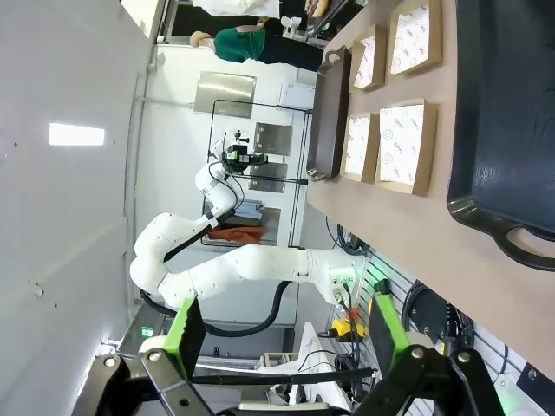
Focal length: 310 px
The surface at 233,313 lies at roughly 169.9 inches from the camera.
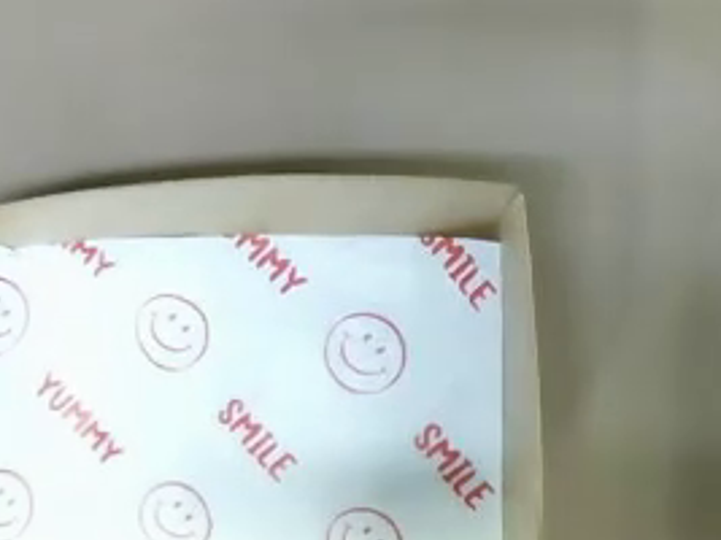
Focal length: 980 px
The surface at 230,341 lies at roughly 8.4 inches from the camera.
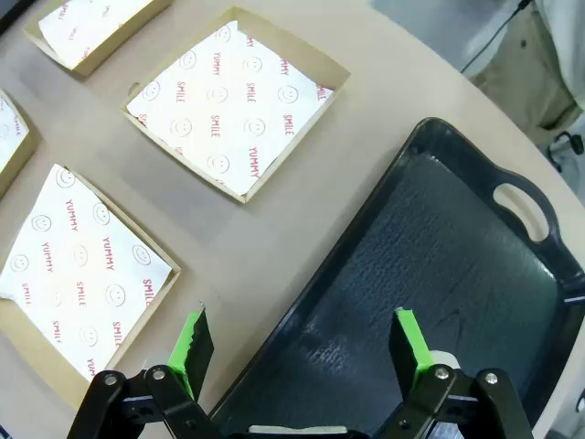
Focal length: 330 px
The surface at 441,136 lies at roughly 10.7 inches from the camera.
